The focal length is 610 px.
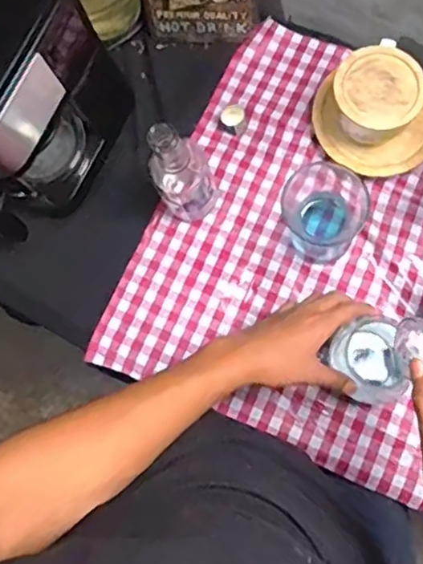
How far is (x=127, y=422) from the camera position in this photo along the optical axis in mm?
452

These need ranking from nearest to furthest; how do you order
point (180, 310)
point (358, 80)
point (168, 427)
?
point (168, 427) < point (358, 80) < point (180, 310)

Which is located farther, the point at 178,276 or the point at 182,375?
the point at 178,276

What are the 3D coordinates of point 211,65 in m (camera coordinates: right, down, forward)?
(-0.001, -0.293, 0.797)

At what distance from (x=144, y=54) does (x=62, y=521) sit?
23.76 inches

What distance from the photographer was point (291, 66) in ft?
2.547

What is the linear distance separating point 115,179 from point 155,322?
0.622 ft

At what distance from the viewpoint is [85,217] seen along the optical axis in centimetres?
77.1

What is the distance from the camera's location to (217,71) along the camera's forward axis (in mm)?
794

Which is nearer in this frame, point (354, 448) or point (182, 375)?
point (182, 375)

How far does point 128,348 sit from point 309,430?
0.743 feet

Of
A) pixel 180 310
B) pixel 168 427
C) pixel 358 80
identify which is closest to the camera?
pixel 168 427

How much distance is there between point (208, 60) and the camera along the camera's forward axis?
798 mm

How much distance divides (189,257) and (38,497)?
0.386 m

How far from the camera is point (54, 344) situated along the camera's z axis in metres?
1.536

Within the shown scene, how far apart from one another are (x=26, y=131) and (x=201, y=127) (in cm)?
25.2

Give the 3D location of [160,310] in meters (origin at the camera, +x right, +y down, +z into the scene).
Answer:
(-0.058, 0.031, 0.740)

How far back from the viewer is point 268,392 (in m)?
0.713

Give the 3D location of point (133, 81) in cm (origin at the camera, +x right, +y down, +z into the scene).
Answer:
(-10.4, -26.8, 79.7)

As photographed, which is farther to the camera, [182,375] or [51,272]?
[51,272]

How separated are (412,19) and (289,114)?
0.189m

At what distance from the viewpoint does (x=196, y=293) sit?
742 mm

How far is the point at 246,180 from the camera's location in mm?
755
